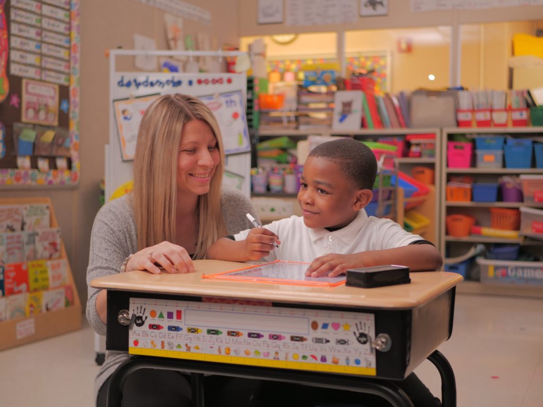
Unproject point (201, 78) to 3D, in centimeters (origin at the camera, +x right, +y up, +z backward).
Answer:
(-34, 62, -321)

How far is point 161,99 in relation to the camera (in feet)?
5.76

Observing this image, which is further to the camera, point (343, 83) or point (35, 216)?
point (343, 83)

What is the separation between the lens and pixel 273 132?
233 inches

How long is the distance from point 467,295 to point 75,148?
127 inches

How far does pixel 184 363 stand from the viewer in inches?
45.3

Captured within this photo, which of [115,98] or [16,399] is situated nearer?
[16,399]

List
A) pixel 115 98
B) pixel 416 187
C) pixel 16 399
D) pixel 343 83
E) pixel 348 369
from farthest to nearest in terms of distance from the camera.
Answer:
pixel 343 83 → pixel 416 187 → pixel 115 98 → pixel 16 399 → pixel 348 369

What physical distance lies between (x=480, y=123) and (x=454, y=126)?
0.21m

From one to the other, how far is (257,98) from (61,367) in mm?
3386

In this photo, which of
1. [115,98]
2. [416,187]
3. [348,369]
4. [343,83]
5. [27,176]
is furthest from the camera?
[343,83]

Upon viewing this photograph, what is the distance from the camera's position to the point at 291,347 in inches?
41.6

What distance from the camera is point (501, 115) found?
5.45 meters

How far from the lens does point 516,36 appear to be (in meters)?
5.82

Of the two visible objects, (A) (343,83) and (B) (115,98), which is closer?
(B) (115,98)

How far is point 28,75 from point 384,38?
3.60m

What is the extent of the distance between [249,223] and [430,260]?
28.7 inches

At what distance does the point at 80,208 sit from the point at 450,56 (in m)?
3.69

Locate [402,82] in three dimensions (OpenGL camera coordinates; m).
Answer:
(1.26, 1.16, -6.26)

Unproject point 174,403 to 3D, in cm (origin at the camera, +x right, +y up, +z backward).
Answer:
(-21, -44, -143)

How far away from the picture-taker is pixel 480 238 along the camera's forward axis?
542 centimetres

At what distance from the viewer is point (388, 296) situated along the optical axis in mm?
995

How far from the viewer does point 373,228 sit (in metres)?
1.51
